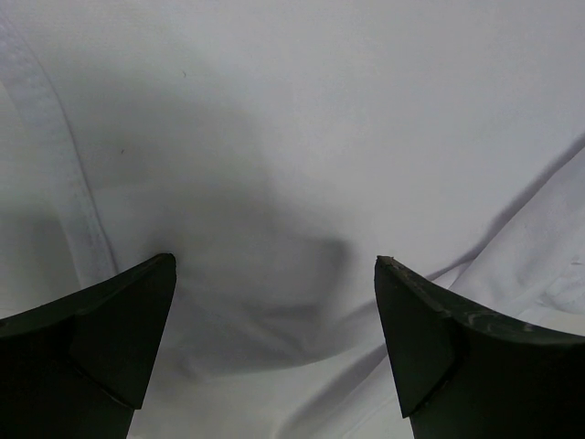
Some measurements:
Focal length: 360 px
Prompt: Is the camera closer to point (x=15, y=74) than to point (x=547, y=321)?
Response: Yes.

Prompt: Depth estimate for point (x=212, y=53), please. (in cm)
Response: 12.8 cm.

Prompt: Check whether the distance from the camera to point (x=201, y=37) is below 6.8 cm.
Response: No.

